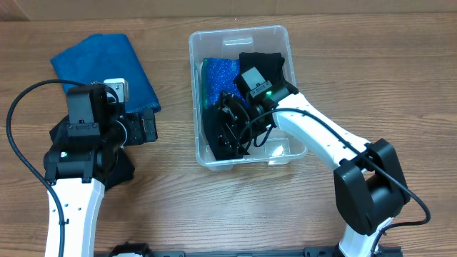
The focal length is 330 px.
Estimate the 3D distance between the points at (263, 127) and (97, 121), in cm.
35.3
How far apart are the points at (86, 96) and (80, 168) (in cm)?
11.2
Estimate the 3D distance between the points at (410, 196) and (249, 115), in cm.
35.3
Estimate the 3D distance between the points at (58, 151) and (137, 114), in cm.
18.6
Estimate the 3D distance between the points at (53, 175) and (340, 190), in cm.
40.6
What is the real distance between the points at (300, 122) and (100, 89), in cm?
33.1
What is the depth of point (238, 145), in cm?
74.1
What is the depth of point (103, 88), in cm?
52.8
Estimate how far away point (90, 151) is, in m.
0.462
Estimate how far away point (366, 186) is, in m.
0.458
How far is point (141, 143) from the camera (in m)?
0.640
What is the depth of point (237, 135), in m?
0.745
